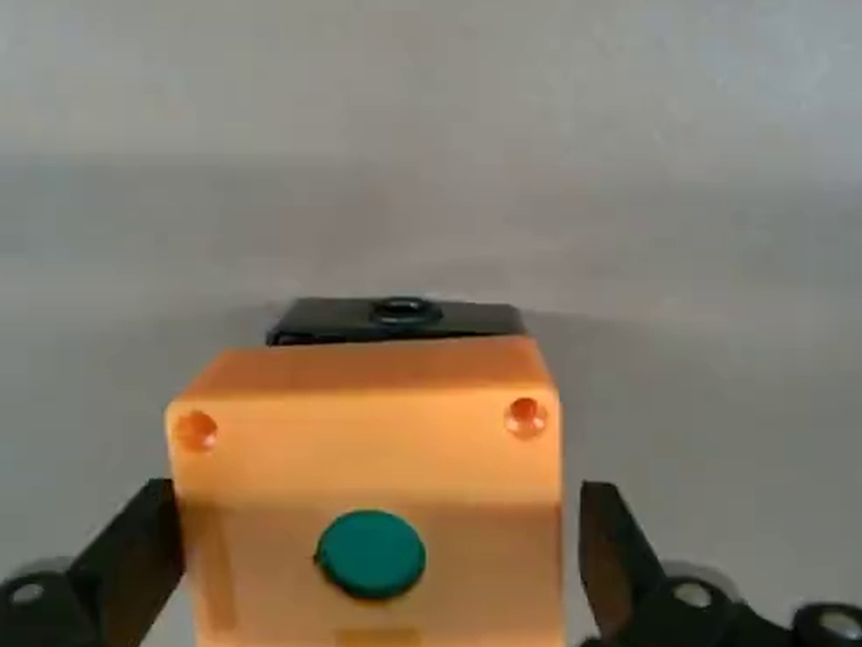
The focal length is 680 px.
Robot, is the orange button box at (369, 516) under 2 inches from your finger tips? Yes
